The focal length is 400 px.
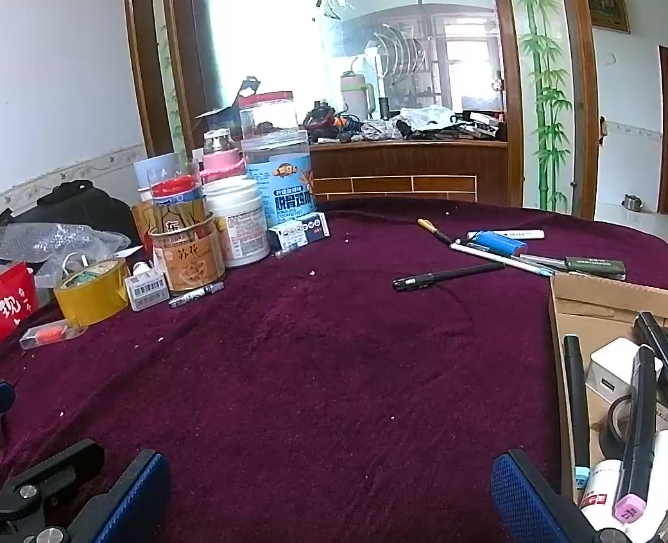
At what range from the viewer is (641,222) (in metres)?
3.19

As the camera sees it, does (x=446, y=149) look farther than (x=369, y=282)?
Yes

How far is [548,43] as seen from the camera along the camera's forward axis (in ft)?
3.38

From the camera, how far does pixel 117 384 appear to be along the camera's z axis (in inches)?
11.57

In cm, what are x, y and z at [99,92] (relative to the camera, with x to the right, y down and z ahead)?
(-104.5, -87.4, 144.5)

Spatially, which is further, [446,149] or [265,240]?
[446,149]

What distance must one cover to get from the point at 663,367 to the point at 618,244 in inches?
14.72

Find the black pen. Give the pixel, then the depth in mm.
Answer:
(428,280), 411 mm

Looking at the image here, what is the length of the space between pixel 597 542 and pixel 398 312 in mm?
311

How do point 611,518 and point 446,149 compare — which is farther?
point 446,149

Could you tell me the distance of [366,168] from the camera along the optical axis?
49.85 inches

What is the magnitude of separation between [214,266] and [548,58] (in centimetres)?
128.2

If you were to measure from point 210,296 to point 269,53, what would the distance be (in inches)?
53.24

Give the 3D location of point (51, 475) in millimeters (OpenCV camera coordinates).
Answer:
(-112, 73, 109)

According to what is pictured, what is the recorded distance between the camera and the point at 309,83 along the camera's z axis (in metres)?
1.42

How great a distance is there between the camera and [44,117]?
1240 millimetres

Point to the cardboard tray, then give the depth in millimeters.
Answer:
[631,298], 294 millimeters

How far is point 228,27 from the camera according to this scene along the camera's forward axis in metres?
1.42

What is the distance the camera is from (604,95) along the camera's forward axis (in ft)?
10.99
